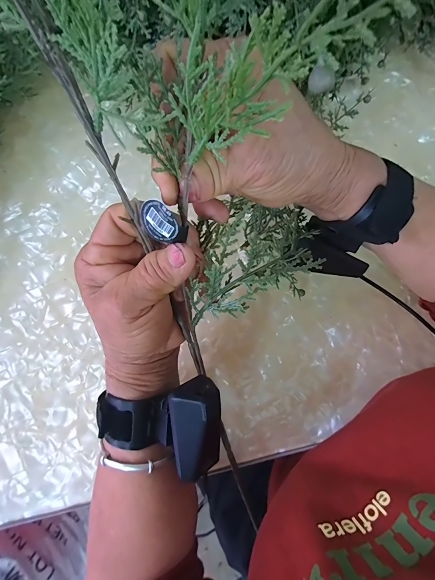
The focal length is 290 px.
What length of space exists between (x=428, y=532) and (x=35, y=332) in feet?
1.082

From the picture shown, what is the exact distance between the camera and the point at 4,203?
0.305m

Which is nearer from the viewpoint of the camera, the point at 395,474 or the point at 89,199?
the point at 395,474

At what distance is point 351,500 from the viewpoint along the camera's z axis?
185 mm

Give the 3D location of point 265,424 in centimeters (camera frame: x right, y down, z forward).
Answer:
(4.5, 12.6, 26.7)

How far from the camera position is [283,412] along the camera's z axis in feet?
0.890

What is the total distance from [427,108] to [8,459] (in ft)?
1.842

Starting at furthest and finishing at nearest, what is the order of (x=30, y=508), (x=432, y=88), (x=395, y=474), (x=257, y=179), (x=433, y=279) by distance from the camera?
(x=432, y=88), (x=30, y=508), (x=433, y=279), (x=395, y=474), (x=257, y=179)

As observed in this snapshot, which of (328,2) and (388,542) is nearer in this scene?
(388,542)

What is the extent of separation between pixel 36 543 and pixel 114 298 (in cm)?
79.0

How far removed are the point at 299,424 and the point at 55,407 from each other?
231 millimetres

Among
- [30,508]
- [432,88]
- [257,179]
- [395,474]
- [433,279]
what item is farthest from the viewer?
[432,88]

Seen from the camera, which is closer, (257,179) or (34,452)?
(257,179)

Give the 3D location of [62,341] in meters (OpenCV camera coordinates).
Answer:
(-0.153, 0.051, 0.280)

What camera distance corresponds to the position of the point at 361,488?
0.188m

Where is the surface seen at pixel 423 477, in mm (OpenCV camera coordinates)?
(123, 112, 170)

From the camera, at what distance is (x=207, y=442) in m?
0.197

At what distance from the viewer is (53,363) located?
277mm

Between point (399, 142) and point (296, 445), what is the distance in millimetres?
337

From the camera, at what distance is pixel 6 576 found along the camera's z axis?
20.55 inches

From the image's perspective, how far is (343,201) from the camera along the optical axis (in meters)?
0.182

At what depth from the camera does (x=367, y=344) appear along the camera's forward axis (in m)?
0.282

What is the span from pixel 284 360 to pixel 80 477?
216 mm
